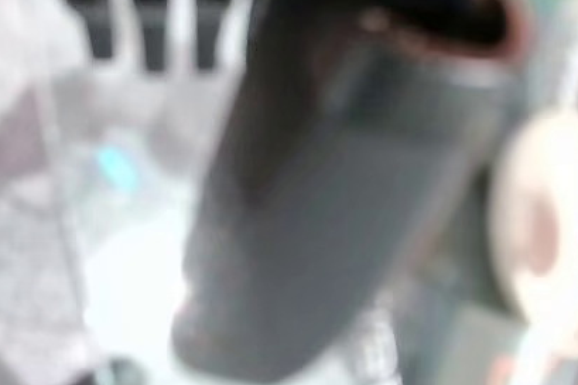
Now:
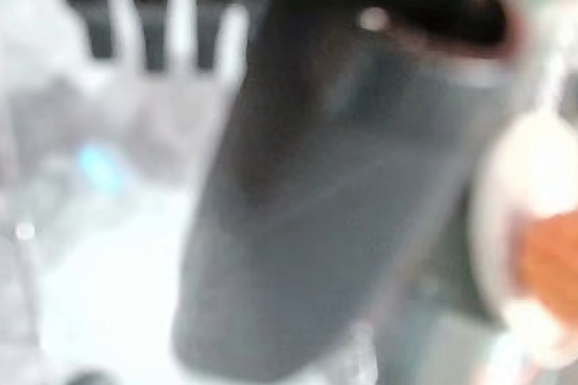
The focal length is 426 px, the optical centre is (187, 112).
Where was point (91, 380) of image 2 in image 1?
[128, 361]
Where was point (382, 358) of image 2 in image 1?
[401, 346]
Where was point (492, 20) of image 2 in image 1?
on the gripper
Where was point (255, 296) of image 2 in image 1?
moved
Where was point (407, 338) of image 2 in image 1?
[425, 328]
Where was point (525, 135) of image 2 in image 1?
[545, 130]
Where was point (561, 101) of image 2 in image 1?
out of view
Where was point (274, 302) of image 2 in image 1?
moved
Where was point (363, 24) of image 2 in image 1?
on the gripper
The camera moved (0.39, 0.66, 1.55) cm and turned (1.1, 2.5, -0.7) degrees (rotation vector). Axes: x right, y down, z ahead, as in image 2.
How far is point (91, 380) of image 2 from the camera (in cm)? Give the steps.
In image 1: (128, 361)
Lens distortion: small
With the camera's turn undone = (128, 361) rotated by (-1.1, -2.5, 0.7) degrees = (105, 373)
Parallax in x = 105 − 91 = 14 px
Pixels from centre = 105 − 187 = -82 px
Depth = (focal length × move right − pixels from centre × move ahead) / parallax = (426 × 0.39 − (-82) × 1.55) / 14 = (166.14 − (-127.1)) / 14 = 293.24 / 14 = 20.9 cm
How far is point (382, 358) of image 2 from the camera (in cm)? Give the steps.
In image 1: (401, 346)
Lens distortion: small
With the camera's turn undone = (401, 346) rotated by (-1.1, -2.5, 0.7) degrees = (377, 354)
Parallax in x = 377 − 382 = -5 px, too small to triangulate
Depth ≈ 27.4 cm
